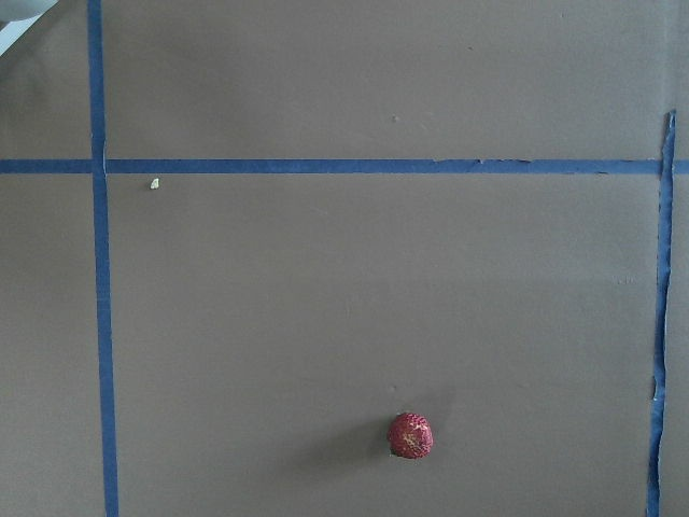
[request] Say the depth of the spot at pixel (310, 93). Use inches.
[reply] 13.6 inches.
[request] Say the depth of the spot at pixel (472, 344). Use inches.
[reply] 14.1 inches.
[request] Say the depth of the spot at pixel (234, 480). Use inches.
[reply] 14.3 inches.
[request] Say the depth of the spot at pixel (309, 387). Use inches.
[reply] 14.1 inches.
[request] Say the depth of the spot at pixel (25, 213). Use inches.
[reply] 13.6 inches.
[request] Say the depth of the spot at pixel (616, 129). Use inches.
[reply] 13.8 inches.
